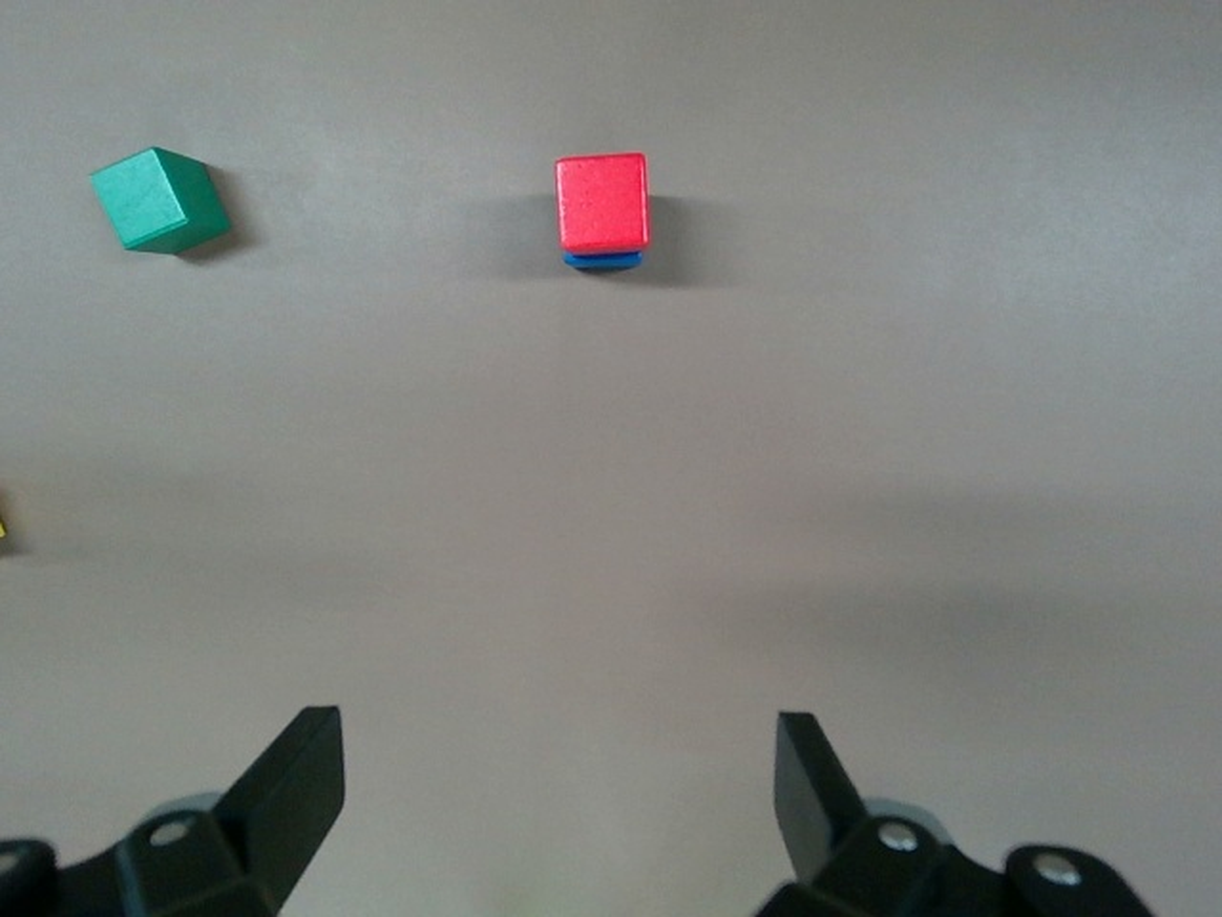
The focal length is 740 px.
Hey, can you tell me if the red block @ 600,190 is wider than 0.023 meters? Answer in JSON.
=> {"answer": true}
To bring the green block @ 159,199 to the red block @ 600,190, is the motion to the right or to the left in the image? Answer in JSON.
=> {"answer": "right"}
